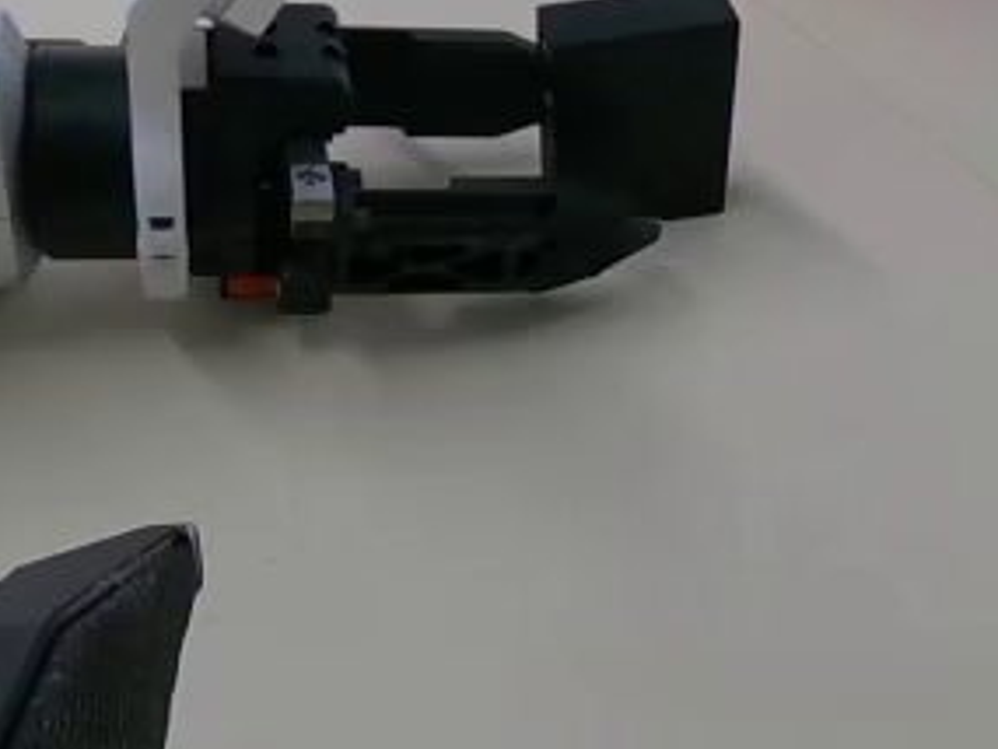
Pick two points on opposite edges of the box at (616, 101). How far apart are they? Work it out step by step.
Actual span ≈ 4.5 cm
Edge pixels: (548, 101), (733, 101)
Apparent span = 733 - 548 = 185 px
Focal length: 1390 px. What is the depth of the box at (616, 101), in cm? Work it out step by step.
Distance from the camera = focal length * actual span / apparent span = 1390 * 4.5 / 185 = 33.8 cm
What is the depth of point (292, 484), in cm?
27.7
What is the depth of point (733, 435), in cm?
28.5
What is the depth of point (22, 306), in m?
0.328
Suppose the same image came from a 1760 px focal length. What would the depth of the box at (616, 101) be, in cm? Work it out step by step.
Distance from the camera = focal length * actual span / apparent span = 1760 * 4.5 / 185 = 42.8 cm
